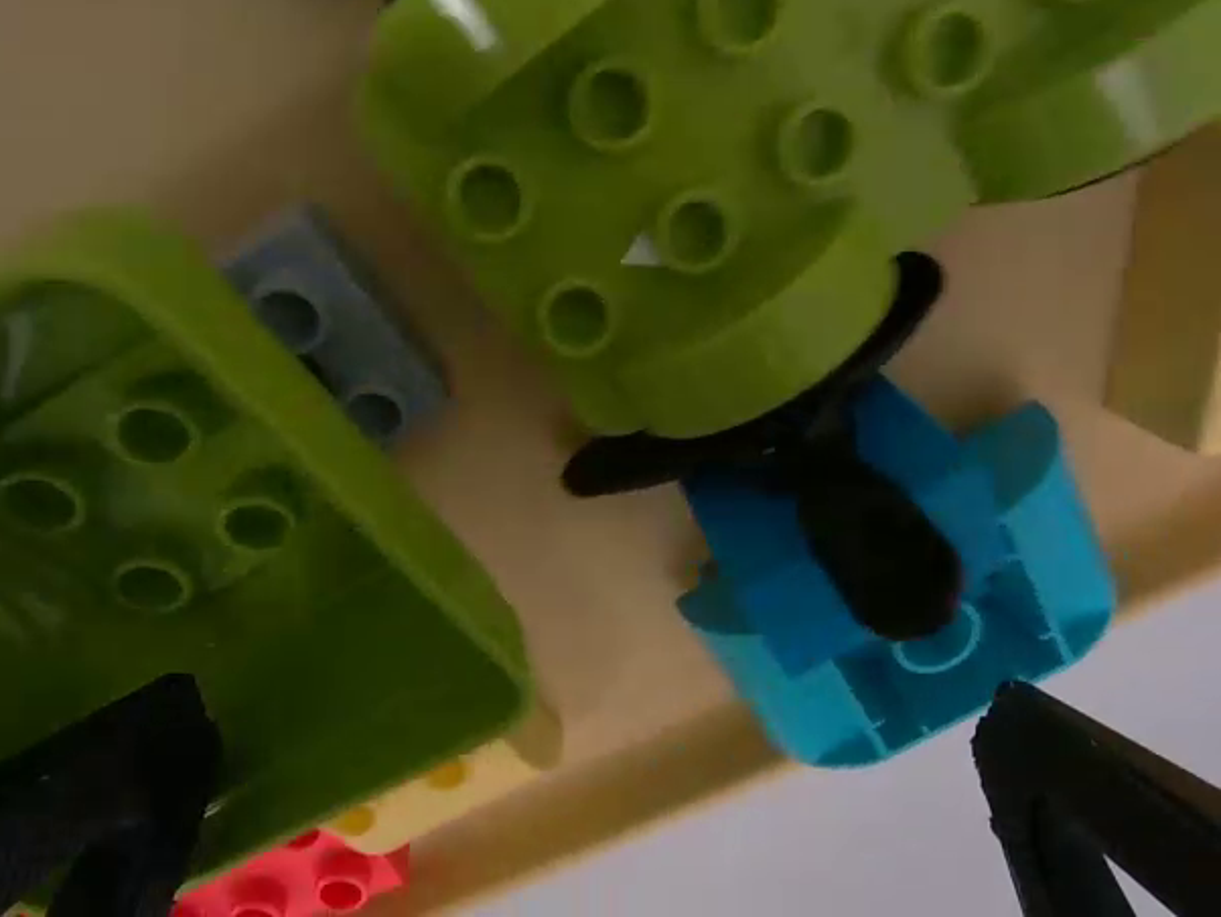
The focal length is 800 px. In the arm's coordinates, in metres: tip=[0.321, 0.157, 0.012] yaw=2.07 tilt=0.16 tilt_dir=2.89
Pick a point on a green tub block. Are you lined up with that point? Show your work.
Green tub block: pixel (351, 615)
Going straight down, the gripper lands at: (568, 578)
Error right in the picture ≈ -0.031 m
Error up in the picture ≈ 0.006 m (measured parallel to the ground, though from here the point appears below the landing spot)
Picture right, in the arm's axes = (cos(yaw), sin(yaw)) = (cos(2.07), sin(2.07)) = (-0.479, 0.878)
Picture up, in the arm's axes = (-sin(yaw), cos(yaw)) = (-0.878, -0.479)
Move = error right · picture right + error up · picture up = -0.031 · (-0.479, 0.878) + 0.006 · (-0.878, -0.479) = (0.010, -0.030) m
New position = tip + move = (0.321, 0.157) + (0.010, -0.030) = (0.331, 0.127) m
Length of the move = √(0.010² + (-0.030)²) = 0.032 m
Lined up (within 0.02 m)? 0.032 ≥ 0.02, so no
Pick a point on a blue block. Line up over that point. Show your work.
Blue block: pixel (767, 577)
Going straight down, the gripper lands at: (568, 578)
Error right in the picture ≈ 0.021 m
Error up in the picture ≈ 0.017 m
Picture right, in the arm's axes = (cos(yaw), sin(yaw)) = (cos(2.07), sin(2.07)) = (-0.479, 0.878)
Picture up, in the arm's axes = (-sin(yaw), cos(yaw)) = (-0.878, -0.479)
Move = error right · picture right + error up · picture up = 0.021 · (-0.479, 0.878) + 0.017 · (-0.878, -0.479) = (-0.025, 0.010) m
New position = tip + move = (0.321, 0.157) + (-0.025, 0.010) = (0.296, 0.167) m
Length of the move = √((-0.025)² + 0.010²) = 0.027 m
Lined up before moving (within 0.02 m)? 0.027 ≥ 0.02, so no
